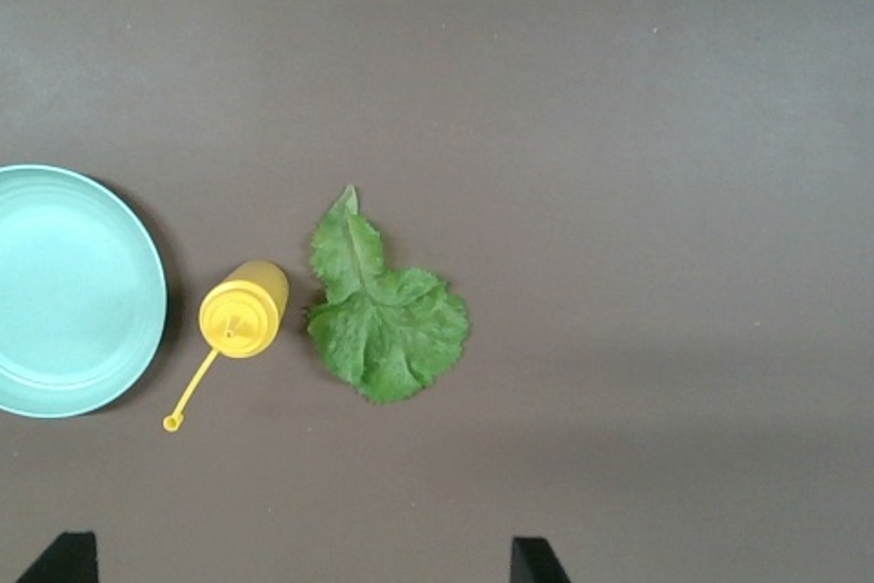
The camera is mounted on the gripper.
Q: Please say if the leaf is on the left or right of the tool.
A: Right
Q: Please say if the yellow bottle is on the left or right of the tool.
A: Left
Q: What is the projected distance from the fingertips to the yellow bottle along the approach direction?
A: About 9.9 in
